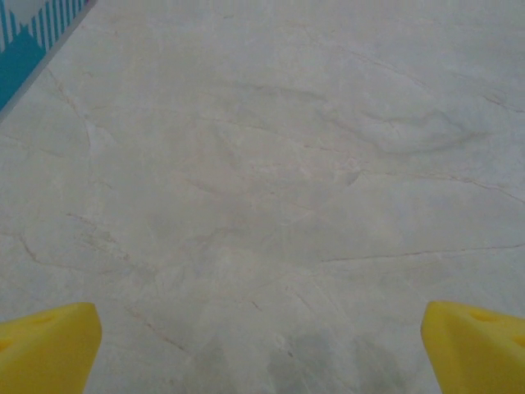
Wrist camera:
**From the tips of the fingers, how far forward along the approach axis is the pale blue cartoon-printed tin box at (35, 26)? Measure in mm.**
301 millimetres along the approach axis.

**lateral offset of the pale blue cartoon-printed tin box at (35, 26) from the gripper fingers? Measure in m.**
Approximately 0.226 metres to the left.

